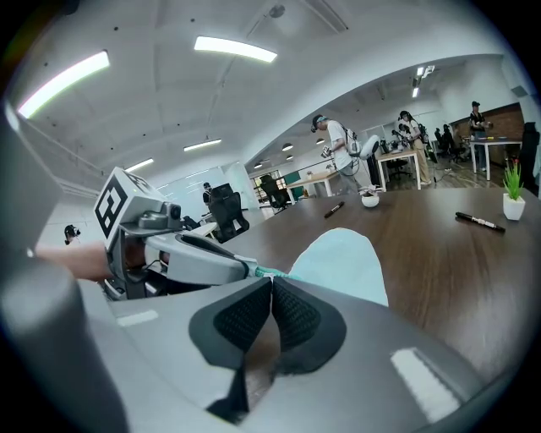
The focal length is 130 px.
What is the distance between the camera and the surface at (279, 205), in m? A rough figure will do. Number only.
3.03
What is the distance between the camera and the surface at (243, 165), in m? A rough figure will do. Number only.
4.97
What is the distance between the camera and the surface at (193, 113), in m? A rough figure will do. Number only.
2.69
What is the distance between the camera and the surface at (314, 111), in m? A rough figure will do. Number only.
2.20
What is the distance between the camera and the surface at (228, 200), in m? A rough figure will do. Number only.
1.71
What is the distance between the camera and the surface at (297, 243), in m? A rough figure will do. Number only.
0.38
